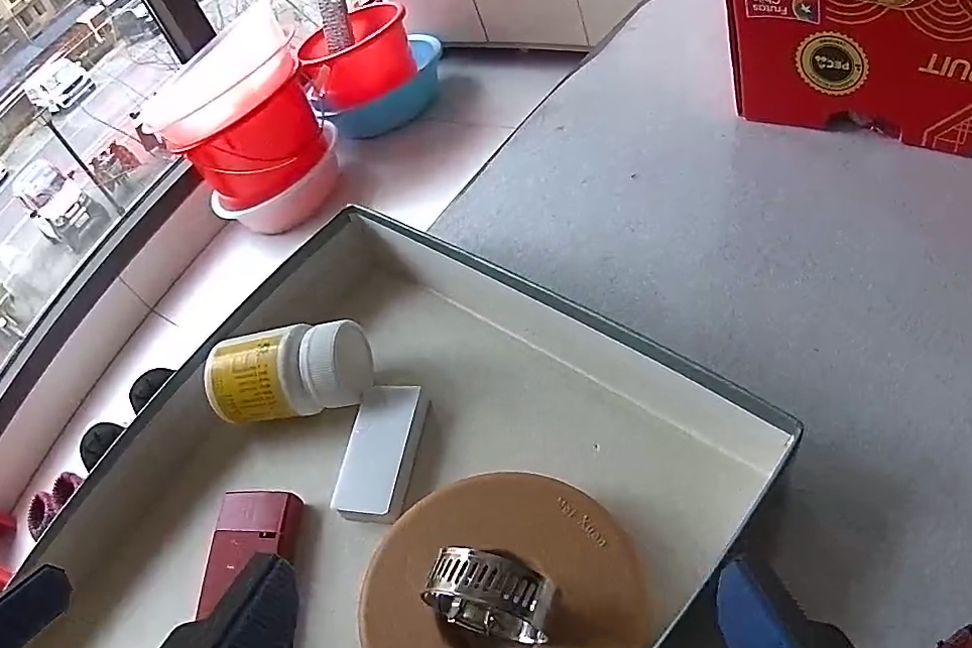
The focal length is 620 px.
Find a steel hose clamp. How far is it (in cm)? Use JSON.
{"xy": [486, 593], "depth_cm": 14.5}
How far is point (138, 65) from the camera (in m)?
1.13
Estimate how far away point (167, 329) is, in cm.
124.9
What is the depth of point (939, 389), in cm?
18.0
